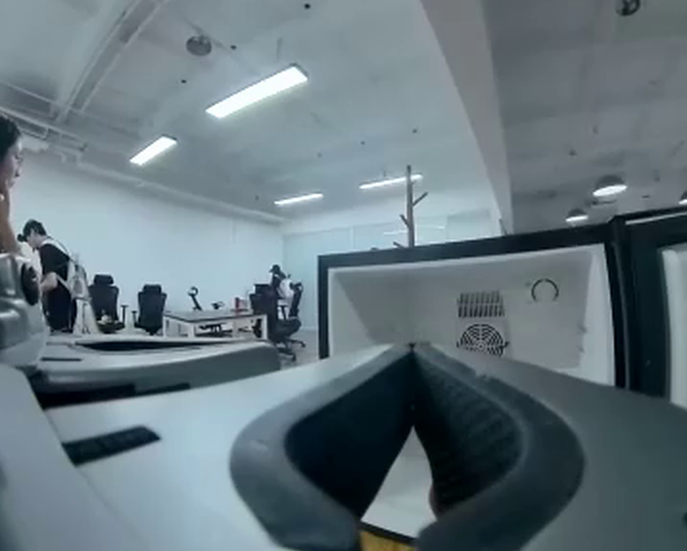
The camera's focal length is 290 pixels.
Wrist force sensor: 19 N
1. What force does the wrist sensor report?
The wrist sensor reports a force of 19 N.
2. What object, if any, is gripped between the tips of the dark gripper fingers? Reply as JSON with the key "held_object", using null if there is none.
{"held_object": null}
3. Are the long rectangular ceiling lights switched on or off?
Switched on
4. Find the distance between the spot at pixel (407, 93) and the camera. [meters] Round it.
Maybe 3.2 meters.
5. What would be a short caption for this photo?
Robot gripper facing an open white-lined compartment in an office
